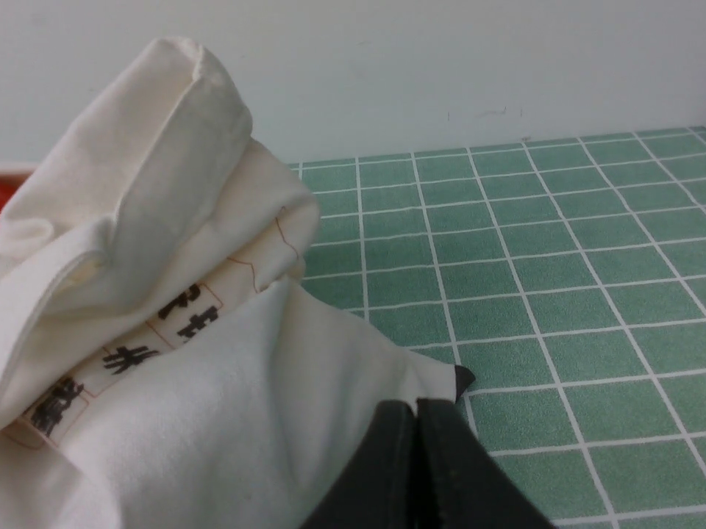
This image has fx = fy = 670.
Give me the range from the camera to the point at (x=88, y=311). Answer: 25.5 cm
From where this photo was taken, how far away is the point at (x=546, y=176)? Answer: 60.8 cm
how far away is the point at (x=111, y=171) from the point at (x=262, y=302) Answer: 8.2 cm
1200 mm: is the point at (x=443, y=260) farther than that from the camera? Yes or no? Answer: no
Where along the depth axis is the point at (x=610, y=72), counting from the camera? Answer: 60.9 cm
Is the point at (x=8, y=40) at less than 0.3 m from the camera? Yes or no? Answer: no
